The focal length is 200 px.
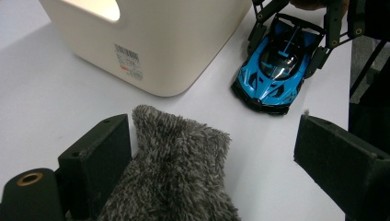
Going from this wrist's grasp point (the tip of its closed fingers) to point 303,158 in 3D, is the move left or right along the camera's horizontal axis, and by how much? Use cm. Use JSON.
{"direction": "right", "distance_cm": 4.2}

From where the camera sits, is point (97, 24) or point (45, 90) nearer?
point (97, 24)

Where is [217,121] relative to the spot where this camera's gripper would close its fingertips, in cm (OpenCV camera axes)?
(1.4, 0.4, 9.8)

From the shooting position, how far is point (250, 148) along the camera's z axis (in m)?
0.196

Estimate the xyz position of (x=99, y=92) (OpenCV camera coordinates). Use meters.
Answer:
(-0.106, -0.020, 0.221)

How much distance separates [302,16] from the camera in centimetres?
33.8

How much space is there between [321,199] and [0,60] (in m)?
0.376

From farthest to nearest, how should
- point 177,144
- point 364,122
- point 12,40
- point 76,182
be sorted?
point 364,122 > point 12,40 > point 177,144 > point 76,182

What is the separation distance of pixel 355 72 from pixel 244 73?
1448 millimetres

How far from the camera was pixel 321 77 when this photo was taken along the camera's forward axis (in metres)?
0.259

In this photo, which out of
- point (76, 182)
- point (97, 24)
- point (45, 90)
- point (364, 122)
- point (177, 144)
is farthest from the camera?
point (364, 122)

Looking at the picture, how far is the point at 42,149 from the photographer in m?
0.181

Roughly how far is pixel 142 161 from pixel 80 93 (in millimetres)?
133

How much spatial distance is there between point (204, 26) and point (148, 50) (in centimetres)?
5.4

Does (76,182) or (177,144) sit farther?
(177,144)

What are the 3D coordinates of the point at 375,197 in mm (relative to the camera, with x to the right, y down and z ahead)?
(59, 29, 65)

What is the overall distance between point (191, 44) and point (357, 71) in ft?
5.062

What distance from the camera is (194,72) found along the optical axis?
0.693 feet

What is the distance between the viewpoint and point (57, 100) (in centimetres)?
21.2

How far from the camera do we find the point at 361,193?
0.222 feet

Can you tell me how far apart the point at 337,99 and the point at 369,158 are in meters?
0.212

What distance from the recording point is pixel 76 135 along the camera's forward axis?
19.1cm

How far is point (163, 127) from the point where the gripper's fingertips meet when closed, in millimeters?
49

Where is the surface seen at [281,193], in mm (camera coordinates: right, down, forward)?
(75, 73, 174)

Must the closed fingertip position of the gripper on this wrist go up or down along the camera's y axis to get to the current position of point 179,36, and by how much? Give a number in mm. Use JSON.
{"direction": "up", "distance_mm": 62}

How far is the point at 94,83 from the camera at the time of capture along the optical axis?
8.99 inches

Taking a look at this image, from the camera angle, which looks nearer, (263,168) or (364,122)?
(263,168)
